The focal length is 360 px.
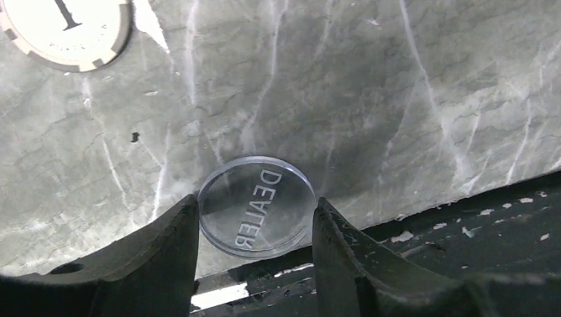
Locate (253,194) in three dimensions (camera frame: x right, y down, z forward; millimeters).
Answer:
(-11, 15, 151)

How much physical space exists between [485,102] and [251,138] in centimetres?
9.4

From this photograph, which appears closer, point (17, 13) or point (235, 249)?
point (17, 13)

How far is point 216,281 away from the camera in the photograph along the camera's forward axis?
0.175 meters

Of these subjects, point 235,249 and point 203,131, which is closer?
point 203,131

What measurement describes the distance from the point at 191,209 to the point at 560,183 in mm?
168

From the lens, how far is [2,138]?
5.07 inches

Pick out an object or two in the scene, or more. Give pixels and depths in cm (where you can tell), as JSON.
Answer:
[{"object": "white chip", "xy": [63, 11], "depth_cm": 11.1}, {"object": "clear disc", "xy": [257, 206]}]

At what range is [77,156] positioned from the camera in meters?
0.136

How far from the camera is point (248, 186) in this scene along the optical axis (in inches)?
5.86

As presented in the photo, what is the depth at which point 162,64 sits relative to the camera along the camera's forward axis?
0.123 meters

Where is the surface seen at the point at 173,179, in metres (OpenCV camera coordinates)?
(-0.043, 0.009, 0.145)

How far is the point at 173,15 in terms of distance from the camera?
116 millimetres

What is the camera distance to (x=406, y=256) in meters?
0.179

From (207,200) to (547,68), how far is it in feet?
0.472

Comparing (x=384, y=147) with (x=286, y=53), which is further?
(x=384, y=147)

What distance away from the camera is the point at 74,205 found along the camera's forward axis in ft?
0.477

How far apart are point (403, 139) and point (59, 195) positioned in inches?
5.53
